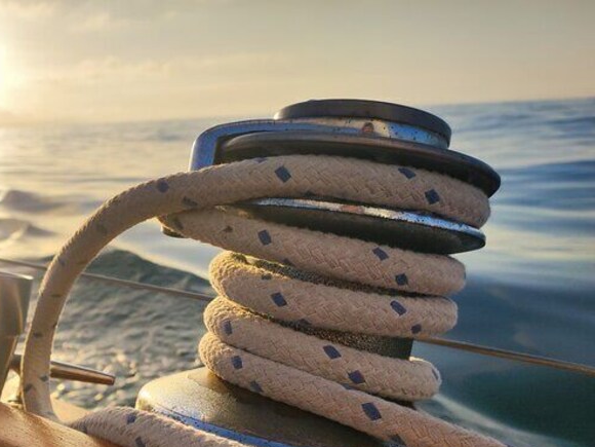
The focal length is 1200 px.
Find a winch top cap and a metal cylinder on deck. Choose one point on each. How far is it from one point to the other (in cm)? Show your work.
Winch top cap: pixel (365, 113), depth: about 46.4 cm
Metal cylinder on deck: pixel (426, 232), depth: about 46.8 cm
Offset across the image: about 5.2 cm
Depth offset = 46.8 - 46.4 = 0.4 cm
Straight-line distance = sqrt(offset across the image^2 + depth offset^2) = sqrt(5.2^2 + 0.4^2) = 5.2 cm
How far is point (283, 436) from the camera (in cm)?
45.7
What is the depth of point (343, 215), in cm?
46.2
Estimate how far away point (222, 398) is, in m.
0.479
